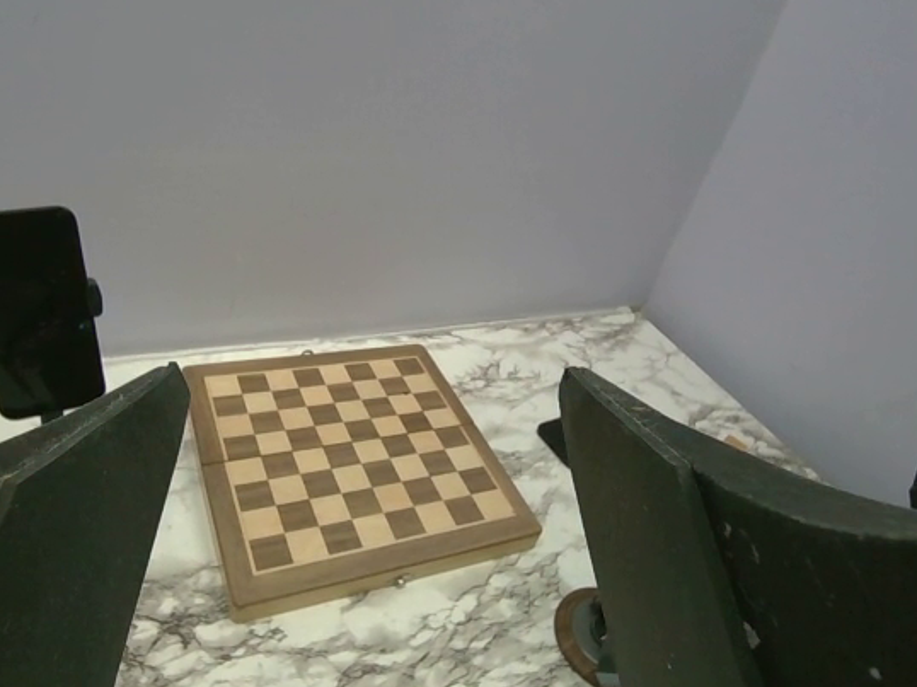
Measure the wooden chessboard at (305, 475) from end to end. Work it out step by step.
Actual size ≈ 28.4 cm
Edges: (207, 496), (483, 440)
Size in pixels = sqrt((483 - 207)^2 + (496 - 440)^2) = 282 px
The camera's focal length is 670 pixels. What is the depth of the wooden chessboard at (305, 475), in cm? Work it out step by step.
Distance = focal length * actual size / size in pixels = 670 * 28.4 / 282 = 67.5 cm
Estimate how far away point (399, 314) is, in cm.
88.5
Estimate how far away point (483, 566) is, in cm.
60.8
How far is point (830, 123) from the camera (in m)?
0.807
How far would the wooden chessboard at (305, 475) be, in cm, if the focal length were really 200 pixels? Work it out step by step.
Distance = focal length * actual size / size in pixels = 200 * 28.4 / 282 = 20.1 cm
